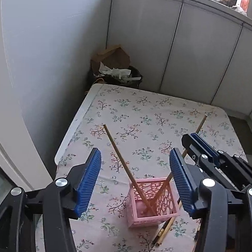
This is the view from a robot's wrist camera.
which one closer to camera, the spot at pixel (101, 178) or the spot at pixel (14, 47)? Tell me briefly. The spot at pixel (14, 47), by the look of it.
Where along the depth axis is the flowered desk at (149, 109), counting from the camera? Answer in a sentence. I'd say 55.5cm.
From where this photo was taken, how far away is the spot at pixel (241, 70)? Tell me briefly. About 81.3cm.
